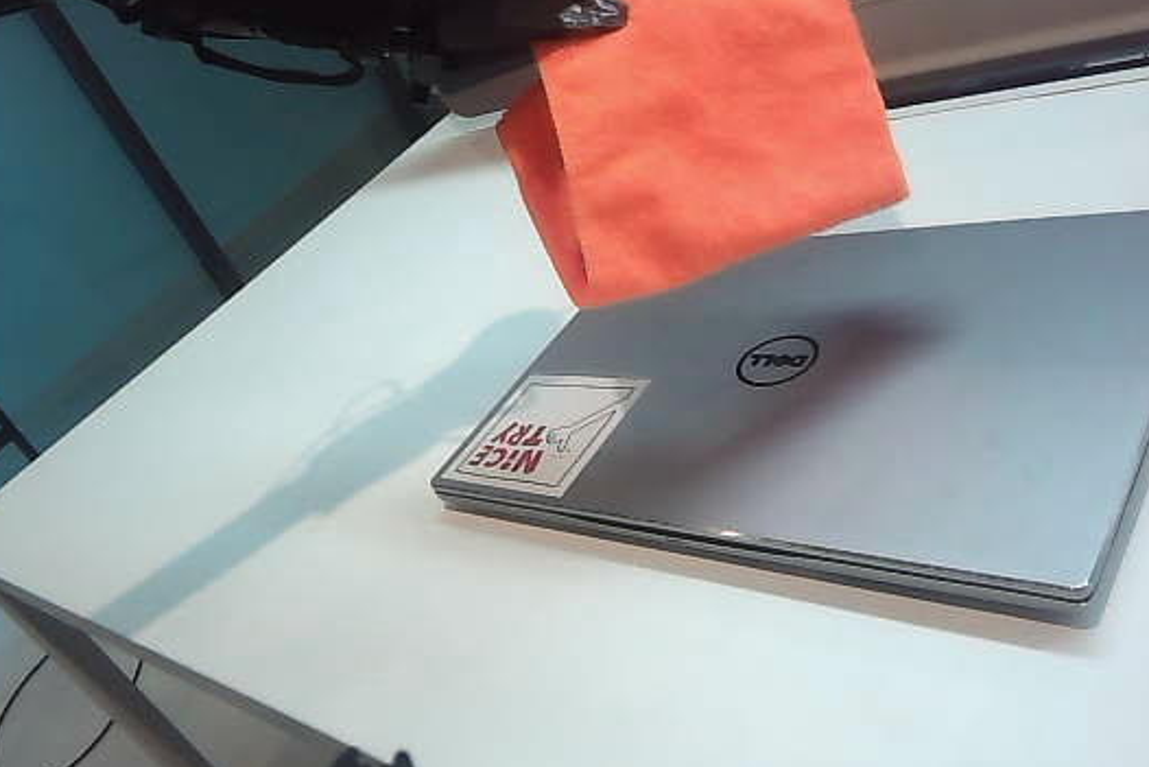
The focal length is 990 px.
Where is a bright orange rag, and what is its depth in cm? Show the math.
Pixel: (689, 138)
Endpoints: (506, 145), (852, 18)
Span in pixels = √((852 - 506)² + (145 - 18)²) = 369 px
True span ≈ 15.8 cm
Depth = focal length × true span / span in pixels = 990 × 15.8 / 369 = 42.4 cm
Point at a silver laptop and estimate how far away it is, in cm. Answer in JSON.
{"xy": [911, 409], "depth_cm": 42.0}
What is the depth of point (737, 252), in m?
0.411
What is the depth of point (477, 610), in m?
0.479
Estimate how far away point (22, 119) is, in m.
2.962
